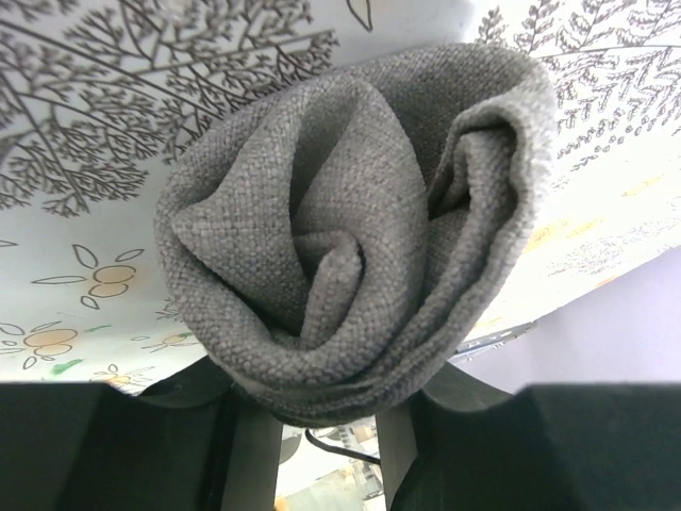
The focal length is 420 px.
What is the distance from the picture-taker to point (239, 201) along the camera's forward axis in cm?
6.8

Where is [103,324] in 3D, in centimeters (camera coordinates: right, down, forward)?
(-6.8, 1.9, 12.3)

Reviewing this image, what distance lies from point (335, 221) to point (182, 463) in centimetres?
4.6

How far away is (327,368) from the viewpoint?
6.4 centimetres

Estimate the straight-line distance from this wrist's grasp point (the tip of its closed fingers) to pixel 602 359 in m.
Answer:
0.58

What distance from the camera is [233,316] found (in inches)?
2.75

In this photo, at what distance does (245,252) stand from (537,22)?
71 millimetres

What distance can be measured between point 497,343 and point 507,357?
0.172 ft

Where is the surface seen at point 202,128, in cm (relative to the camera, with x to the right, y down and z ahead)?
(-2.3, -2.3, 7.3)

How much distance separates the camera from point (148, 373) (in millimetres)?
177

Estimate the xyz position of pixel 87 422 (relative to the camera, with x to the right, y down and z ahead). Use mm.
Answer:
(-19, 12, 31)

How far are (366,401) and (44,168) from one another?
0.07m

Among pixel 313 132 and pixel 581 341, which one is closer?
pixel 313 132

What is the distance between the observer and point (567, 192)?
17.2 centimetres

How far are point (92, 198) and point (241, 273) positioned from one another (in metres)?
0.03

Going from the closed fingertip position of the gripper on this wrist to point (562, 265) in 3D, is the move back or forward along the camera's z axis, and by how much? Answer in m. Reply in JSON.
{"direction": "forward", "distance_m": 0.157}

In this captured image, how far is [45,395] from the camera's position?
32 mm

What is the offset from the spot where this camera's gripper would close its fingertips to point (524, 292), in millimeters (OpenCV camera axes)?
(164, 10, 203)

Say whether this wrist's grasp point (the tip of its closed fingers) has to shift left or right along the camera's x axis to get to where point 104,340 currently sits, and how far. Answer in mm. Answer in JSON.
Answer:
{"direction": "left", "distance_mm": 72}

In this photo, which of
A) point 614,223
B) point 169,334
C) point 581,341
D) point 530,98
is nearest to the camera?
point 530,98

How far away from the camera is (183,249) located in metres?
0.07

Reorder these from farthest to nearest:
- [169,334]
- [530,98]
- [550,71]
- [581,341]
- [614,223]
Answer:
[581,341], [614,223], [169,334], [550,71], [530,98]

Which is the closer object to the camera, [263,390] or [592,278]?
[263,390]

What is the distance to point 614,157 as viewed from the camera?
156mm

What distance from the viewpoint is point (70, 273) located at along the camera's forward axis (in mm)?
95

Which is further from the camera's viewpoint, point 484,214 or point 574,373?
point 574,373

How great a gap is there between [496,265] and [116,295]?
9.6cm
